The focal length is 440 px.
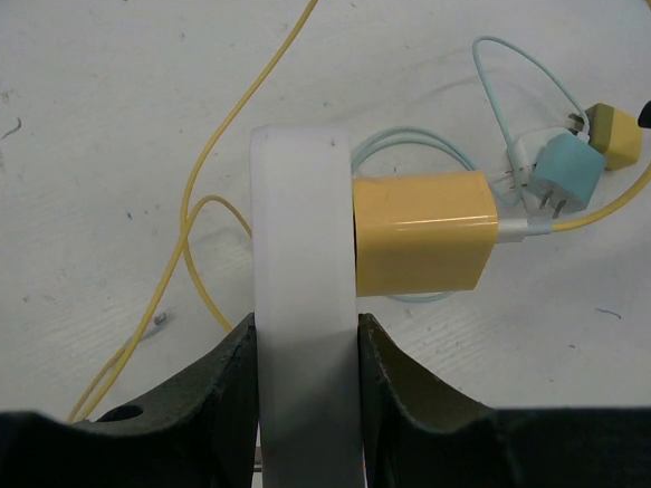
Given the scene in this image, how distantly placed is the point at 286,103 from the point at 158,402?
0.894ft

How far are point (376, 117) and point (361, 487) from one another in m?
0.265

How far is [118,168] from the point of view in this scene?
11.39 inches

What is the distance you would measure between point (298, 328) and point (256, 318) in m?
0.013

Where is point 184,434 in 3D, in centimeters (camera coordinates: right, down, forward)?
(-2.0, 2.7, 6.2)

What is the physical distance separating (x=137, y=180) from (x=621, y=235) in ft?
1.243

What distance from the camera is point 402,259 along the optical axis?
0.429ft

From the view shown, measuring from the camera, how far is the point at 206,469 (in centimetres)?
7.3

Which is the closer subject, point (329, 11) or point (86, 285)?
point (86, 285)

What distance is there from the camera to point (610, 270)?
34.7 centimetres

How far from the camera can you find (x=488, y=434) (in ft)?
0.126

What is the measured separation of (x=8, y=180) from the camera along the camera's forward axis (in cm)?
27.6

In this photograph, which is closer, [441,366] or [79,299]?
[79,299]

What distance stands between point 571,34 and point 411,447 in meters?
0.437

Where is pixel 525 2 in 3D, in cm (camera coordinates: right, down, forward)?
(17.5, -21.1, 37.3)

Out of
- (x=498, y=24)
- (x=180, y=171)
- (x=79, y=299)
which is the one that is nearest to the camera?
(x=79, y=299)

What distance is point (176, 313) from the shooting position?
0.924 feet

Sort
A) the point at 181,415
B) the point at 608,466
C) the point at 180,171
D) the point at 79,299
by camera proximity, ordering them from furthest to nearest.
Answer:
1. the point at 180,171
2. the point at 79,299
3. the point at 181,415
4. the point at 608,466

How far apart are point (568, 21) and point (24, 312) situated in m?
0.480

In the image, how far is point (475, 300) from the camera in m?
0.321

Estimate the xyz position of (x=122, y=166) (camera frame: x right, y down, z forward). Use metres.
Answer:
(-0.134, -0.051, 0.290)

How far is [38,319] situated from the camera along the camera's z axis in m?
0.267

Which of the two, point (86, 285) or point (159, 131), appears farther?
point (159, 131)
